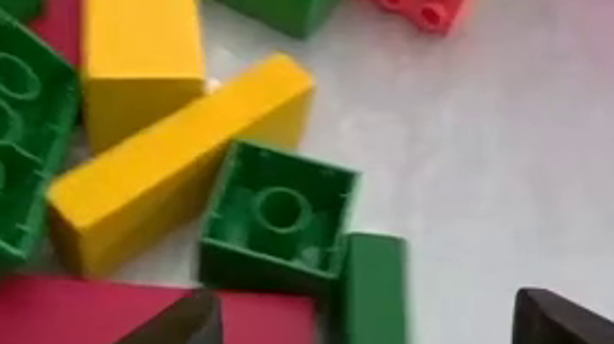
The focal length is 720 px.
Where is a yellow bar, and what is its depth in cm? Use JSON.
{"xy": [133, 192], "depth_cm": 16.1}
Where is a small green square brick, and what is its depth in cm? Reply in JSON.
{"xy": [277, 215], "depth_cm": 17.5}
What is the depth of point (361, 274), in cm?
16.3
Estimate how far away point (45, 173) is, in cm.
15.8
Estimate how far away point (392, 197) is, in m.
0.205
